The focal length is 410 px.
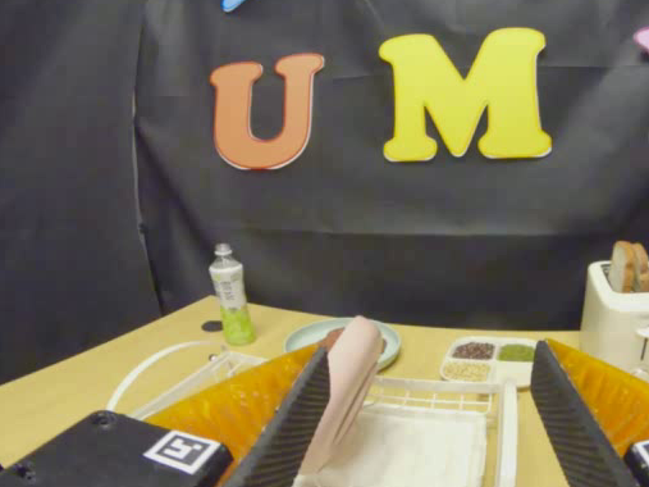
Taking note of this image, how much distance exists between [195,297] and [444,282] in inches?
27.20

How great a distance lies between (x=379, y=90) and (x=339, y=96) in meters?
0.089

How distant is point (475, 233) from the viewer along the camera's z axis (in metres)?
0.785

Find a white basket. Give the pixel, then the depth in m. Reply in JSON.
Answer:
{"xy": [176, 372], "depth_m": 0.643}

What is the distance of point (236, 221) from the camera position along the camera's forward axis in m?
1.006

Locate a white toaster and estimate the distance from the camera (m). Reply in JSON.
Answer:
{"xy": [634, 319], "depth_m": 0.404}

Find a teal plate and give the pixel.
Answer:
[316, 336]

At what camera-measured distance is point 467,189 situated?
2.538ft

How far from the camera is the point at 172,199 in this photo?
1.079 metres

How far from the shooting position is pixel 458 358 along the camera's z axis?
61.9 centimetres

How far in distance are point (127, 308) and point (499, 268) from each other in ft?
3.150

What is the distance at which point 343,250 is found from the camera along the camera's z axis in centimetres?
91.1

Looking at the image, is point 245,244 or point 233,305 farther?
point 245,244

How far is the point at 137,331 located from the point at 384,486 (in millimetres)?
651

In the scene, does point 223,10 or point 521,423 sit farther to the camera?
point 223,10

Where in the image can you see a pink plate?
(346, 394)

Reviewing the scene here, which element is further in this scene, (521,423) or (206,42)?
(206,42)

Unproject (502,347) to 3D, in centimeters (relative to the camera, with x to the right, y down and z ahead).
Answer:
(28.2, 20.9, 62.5)

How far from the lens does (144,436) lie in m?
0.081

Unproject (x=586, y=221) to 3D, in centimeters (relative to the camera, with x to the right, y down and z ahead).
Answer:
(50.5, -3.8, 68.7)

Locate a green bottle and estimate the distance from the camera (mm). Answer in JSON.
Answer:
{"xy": [231, 296], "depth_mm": 731}

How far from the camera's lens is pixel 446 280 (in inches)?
32.73
